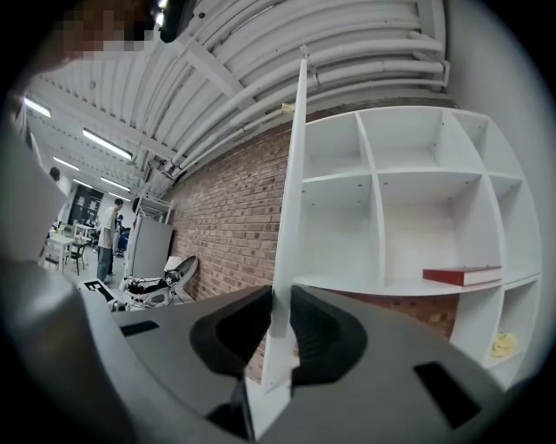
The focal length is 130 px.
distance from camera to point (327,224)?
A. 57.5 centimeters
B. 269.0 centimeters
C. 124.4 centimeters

A

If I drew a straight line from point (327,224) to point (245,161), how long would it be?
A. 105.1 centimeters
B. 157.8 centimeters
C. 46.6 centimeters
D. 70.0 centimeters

A

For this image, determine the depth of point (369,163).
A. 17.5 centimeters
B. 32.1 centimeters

B

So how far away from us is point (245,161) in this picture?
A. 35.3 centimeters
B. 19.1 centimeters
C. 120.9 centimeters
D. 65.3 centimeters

C

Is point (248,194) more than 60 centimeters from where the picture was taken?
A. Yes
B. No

A

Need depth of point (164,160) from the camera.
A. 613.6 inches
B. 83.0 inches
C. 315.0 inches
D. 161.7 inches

B

